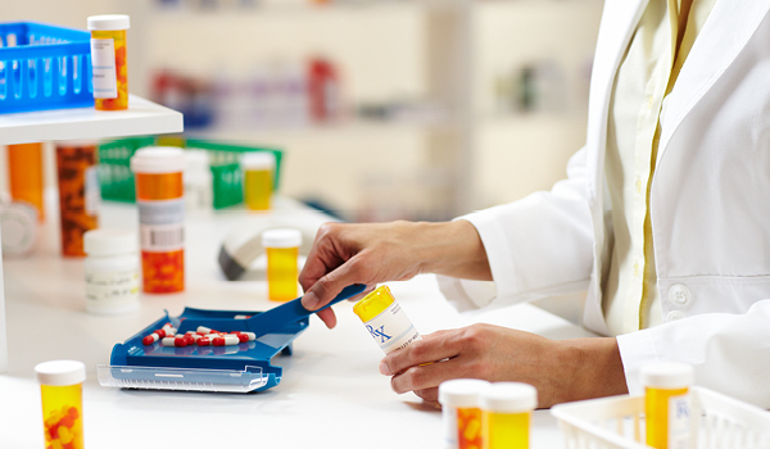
Input: how far away is the orange prescription bottle seen at <161, 217> from the pile of capsules seen at <196, 338>
Options: 0.77 m | 0.44 m | 0.25 m
Output: 0.25 m
Input: I want to know how far the orange prescription bottle seen at <161, 217> is from the camera.
Options: 0.70 m | 2.43 m | 1.30 m
Output: 1.30 m
Input: How far is the point at <66, 166> located from the white pill bottle seen at <112, 271>?
Options: 0.27 m | 0.50 m | 0.15 m | 0.94 m
Output: 0.27 m
